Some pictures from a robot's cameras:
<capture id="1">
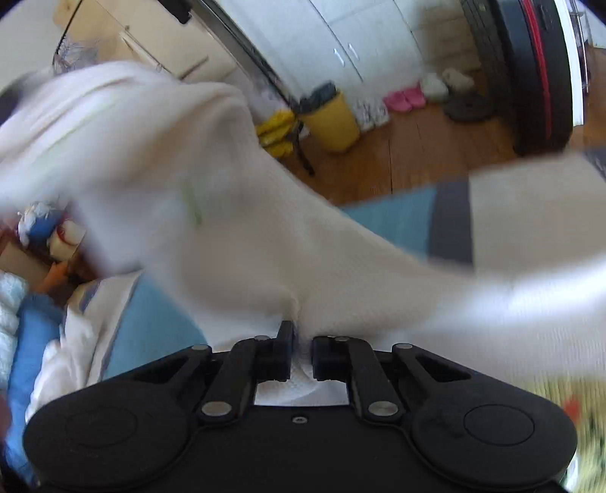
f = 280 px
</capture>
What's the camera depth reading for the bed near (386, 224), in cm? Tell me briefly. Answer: Its depth is about 23.1cm.
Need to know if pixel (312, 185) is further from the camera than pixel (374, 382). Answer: Yes.
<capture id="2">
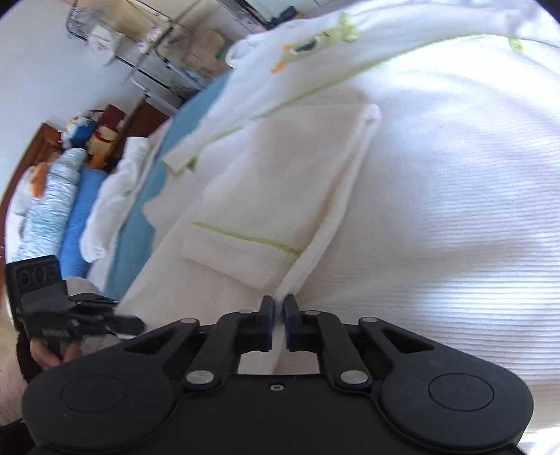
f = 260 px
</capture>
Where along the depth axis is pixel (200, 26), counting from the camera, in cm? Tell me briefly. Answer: Estimated at 136.6cm.
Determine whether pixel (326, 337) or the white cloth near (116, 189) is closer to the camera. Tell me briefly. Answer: The nearer one is pixel (326, 337).
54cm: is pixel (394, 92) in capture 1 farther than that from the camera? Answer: Yes.
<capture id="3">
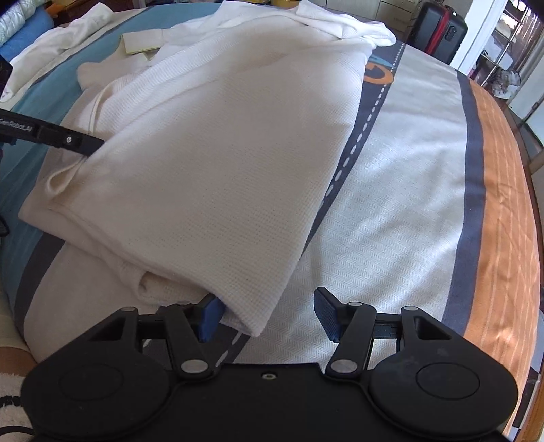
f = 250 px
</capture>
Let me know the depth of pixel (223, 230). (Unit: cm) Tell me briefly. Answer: Its depth is about 14.7cm.
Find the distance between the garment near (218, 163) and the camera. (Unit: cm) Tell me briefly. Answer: Roughly 17.7cm.
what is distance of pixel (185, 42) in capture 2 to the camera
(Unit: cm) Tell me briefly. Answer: Approximately 144.2cm.
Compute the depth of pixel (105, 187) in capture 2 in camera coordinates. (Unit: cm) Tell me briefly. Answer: I'd say 74.8cm.
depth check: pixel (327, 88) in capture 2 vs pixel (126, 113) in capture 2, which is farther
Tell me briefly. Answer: Pixel (126, 113) in capture 2.
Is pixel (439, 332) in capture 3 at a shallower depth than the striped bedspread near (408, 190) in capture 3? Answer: Yes.
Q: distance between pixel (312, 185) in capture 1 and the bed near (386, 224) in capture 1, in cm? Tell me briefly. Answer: 98.3cm
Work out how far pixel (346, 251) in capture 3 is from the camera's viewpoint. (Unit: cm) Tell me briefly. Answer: Close to 18.1cm.
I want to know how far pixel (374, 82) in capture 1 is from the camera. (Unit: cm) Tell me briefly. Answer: Pixel (374, 82) in capture 1 sits about 117.7cm away.
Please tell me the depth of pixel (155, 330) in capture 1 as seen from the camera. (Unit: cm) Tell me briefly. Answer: About 37.8cm.
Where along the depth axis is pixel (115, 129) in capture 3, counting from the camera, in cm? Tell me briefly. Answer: Roughly 20.5cm.
